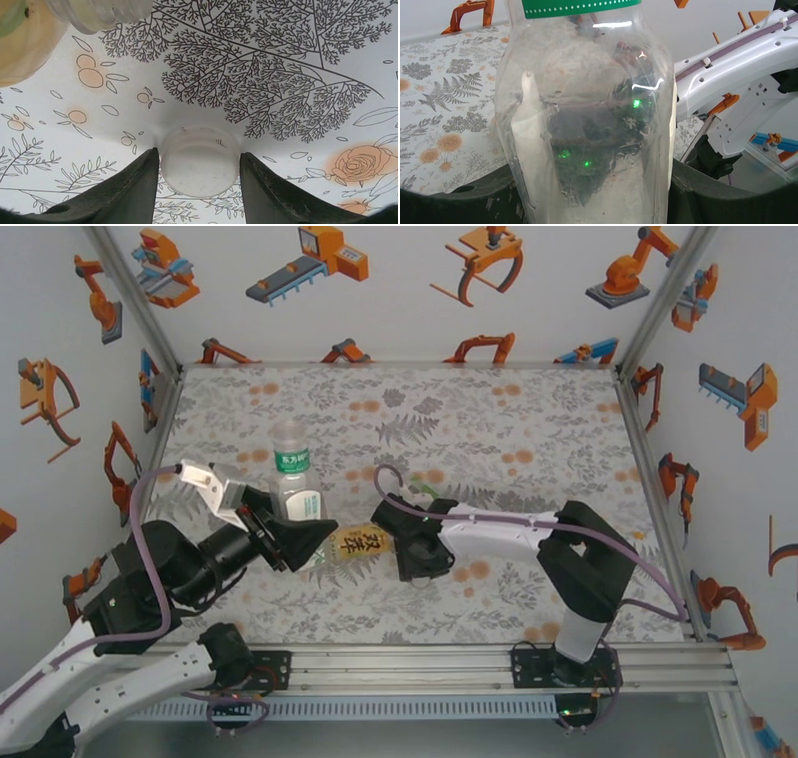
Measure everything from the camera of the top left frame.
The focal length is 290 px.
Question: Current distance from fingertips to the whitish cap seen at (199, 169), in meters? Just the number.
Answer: 0.014

